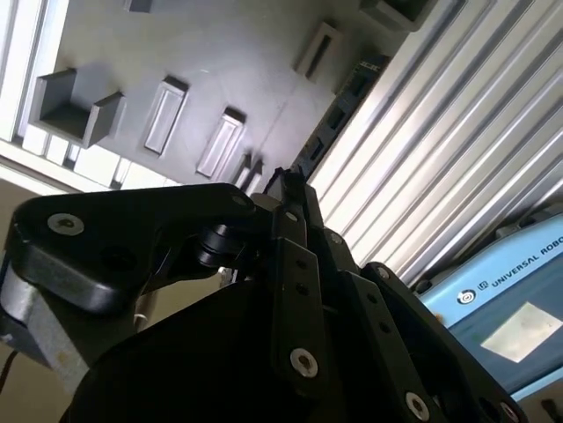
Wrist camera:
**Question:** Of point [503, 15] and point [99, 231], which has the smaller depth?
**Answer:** point [99, 231]

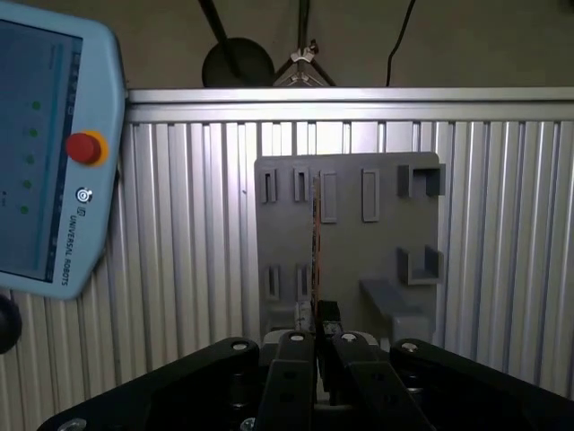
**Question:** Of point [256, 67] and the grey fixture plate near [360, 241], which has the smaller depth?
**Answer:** the grey fixture plate near [360, 241]

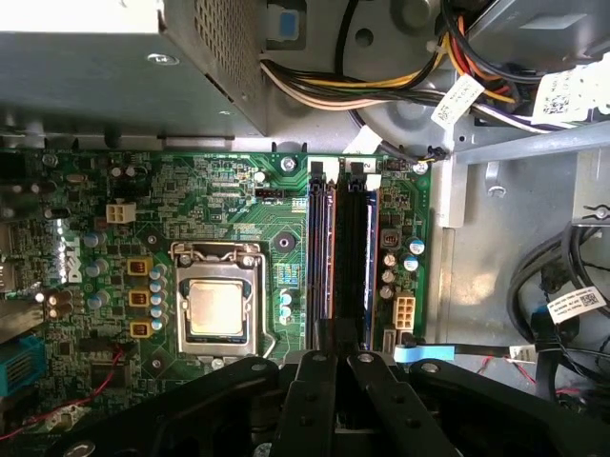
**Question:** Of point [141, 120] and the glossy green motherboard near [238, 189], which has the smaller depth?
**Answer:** point [141, 120]

